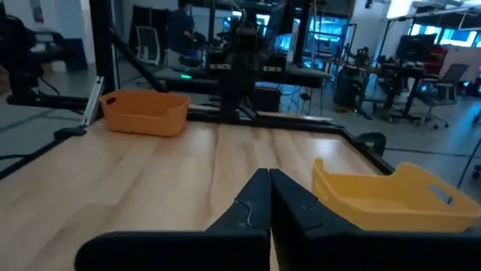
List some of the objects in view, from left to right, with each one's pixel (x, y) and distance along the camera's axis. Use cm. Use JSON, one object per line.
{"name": "desk", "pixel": [101, 181], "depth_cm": 41.5}
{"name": "orange plastic basket", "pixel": [149, 112], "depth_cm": 70.2}
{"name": "desk", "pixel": [343, 83], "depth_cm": 456.3}
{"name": "orange plastic basket", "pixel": [412, 198], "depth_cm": 41.5}
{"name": "computer monitor", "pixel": [418, 48], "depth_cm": 382.9}
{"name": "desk", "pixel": [418, 74], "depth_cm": 389.6}
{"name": "office chair", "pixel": [445, 91], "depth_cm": 398.3}

